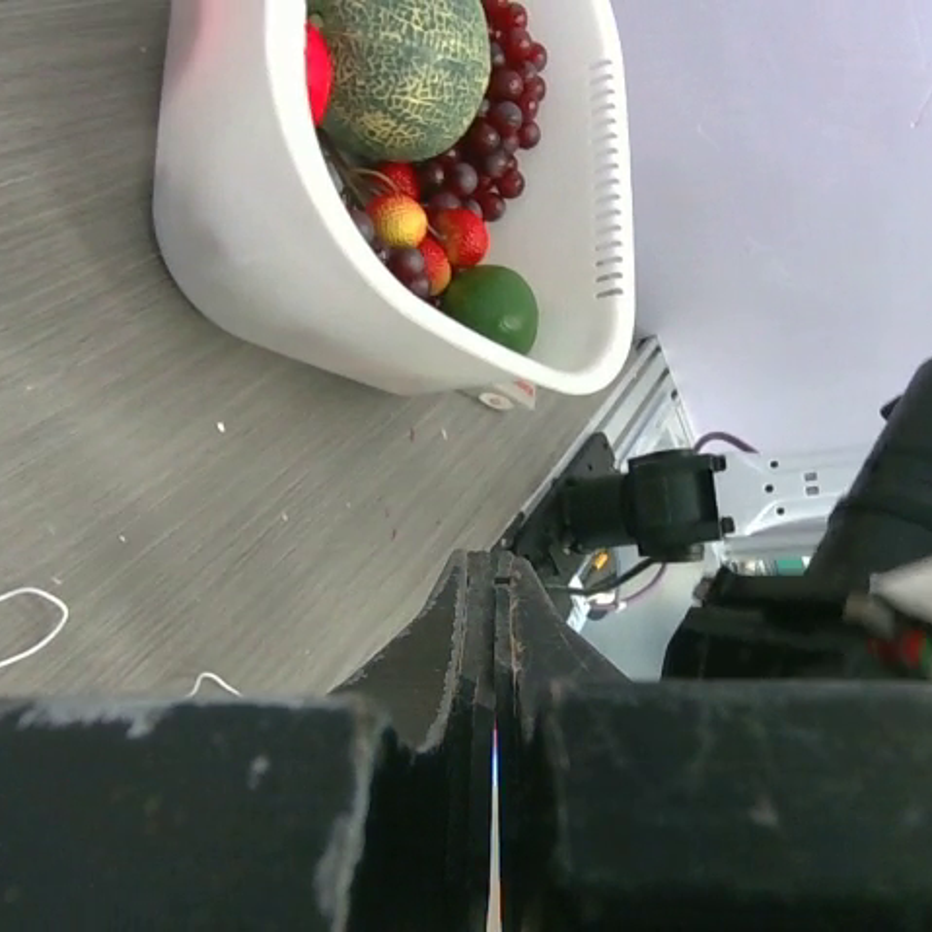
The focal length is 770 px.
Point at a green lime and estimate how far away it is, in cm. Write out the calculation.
Pixel: (491, 300)
Edge pixels: (454, 281), (538, 323)
Apparent size = √((538 − 454)² + (323 − 281)²) = 94 px
Physical size ≈ 5.9 cm
Depth = focal length × physical size / apparent size = 770 × 5.9 / 94 = 48.3 cm
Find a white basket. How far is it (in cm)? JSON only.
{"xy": [261, 244], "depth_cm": 33.2}
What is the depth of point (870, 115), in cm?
68.3
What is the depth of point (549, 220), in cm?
53.2
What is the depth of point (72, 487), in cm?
34.1
